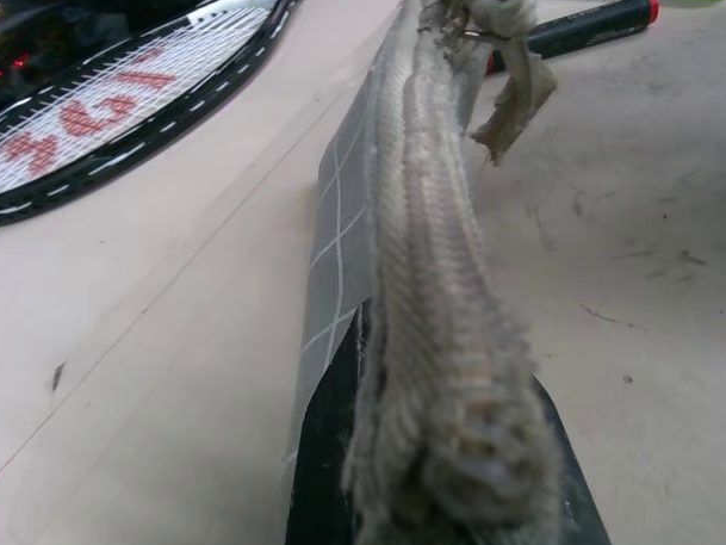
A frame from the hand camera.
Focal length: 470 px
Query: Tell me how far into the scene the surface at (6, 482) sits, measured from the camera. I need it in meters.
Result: 0.172 meters
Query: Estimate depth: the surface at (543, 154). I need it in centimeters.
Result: 20.6 centimeters
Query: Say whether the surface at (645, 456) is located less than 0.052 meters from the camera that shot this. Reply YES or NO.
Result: NO
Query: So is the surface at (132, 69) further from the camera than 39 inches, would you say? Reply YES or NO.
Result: NO
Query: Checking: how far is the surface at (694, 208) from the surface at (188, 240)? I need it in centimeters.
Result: 22.4 centimeters
